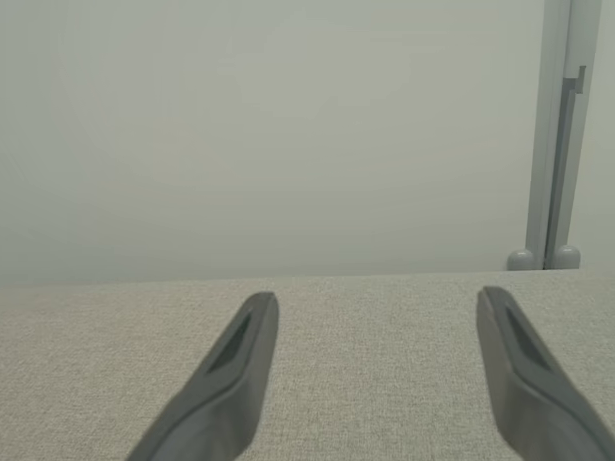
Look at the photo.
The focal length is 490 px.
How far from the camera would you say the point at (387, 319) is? Estimated at 39.3 centimetres.
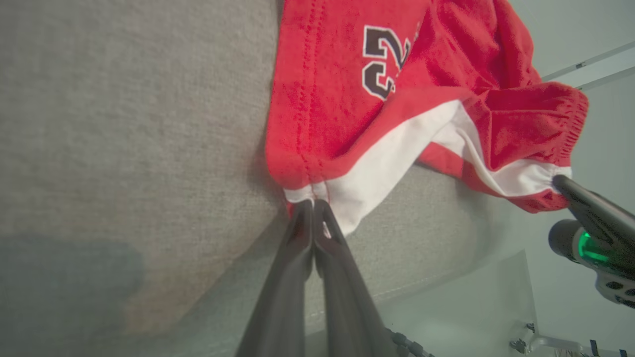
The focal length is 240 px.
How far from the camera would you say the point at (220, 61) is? Estimated at 9.6 centimetres.
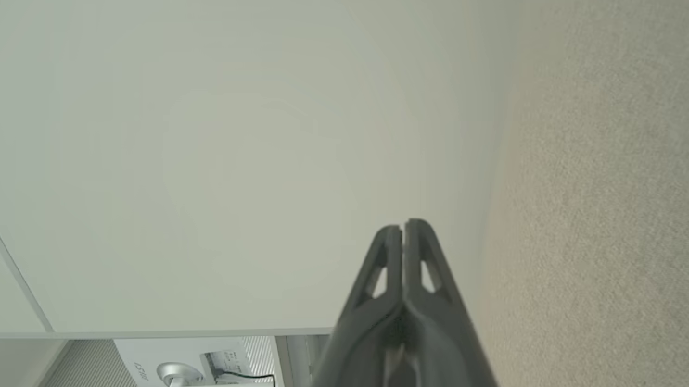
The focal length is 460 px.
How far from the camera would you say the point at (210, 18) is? Estimated at 57.5 centimetres.
